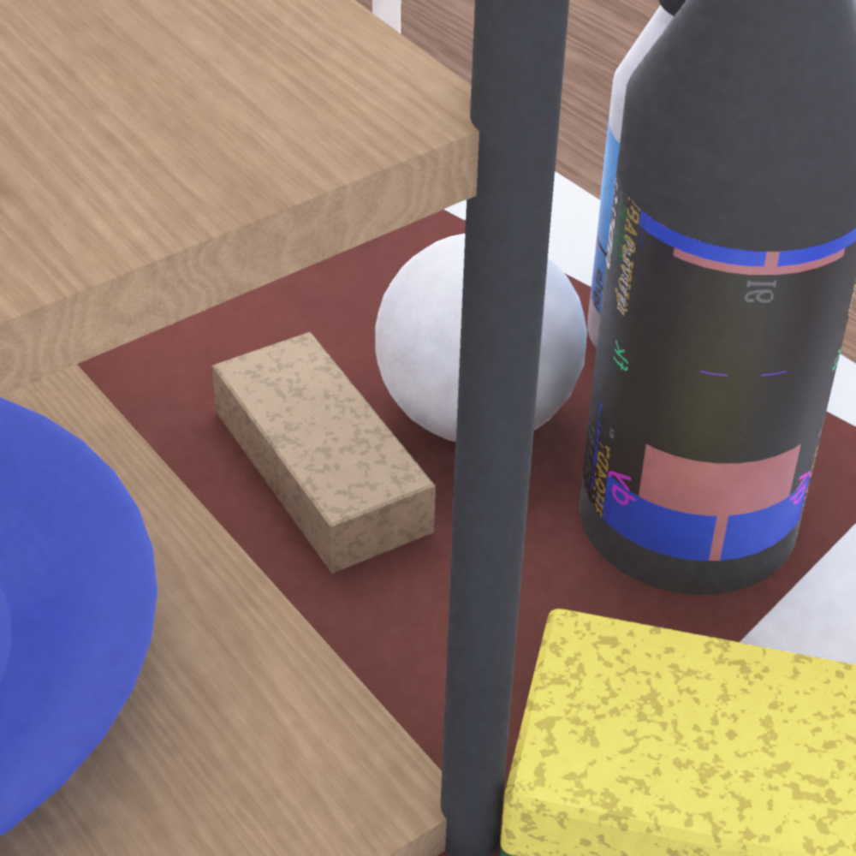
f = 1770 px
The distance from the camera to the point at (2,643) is 485 millimetres.
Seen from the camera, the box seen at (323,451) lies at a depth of 538 millimetres.
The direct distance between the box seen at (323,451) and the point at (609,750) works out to 140 millimetres.
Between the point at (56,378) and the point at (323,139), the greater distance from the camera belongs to the point at (56,378).
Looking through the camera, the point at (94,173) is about 298 millimetres away.
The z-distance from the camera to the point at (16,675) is 475 millimetres.
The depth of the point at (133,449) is 548 millimetres.
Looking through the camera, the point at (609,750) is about 447 millimetres away.
